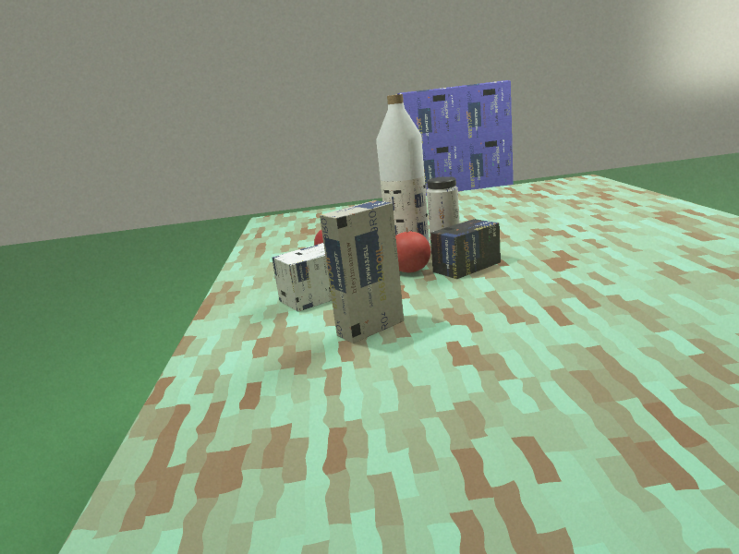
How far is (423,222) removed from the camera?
1.08 metres

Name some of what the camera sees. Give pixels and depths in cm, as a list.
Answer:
- jar [442,203]: 103.3 cm
- box [466,247]: 93.9 cm

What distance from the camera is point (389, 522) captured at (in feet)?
1.42

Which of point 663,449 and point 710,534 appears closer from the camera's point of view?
point 710,534

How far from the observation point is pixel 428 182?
104.2 centimetres

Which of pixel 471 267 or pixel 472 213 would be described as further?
pixel 472 213

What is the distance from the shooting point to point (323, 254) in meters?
0.89

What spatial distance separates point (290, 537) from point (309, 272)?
0.50 m

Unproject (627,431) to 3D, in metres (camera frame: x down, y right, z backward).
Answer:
(0.144, 0.240, -0.505)

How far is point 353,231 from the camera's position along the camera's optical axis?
71.0 centimetres

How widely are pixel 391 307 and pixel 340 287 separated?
0.293ft

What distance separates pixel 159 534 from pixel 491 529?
269mm

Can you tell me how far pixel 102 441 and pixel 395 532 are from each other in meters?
1.76

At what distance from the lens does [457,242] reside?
924 mm

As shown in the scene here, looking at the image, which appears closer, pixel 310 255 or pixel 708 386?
pixel 708 386

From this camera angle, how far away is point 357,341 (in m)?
0.75

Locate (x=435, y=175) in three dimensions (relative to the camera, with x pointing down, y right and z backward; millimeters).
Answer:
(-413, 270, -2221)

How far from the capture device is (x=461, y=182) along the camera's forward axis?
2.24 meters
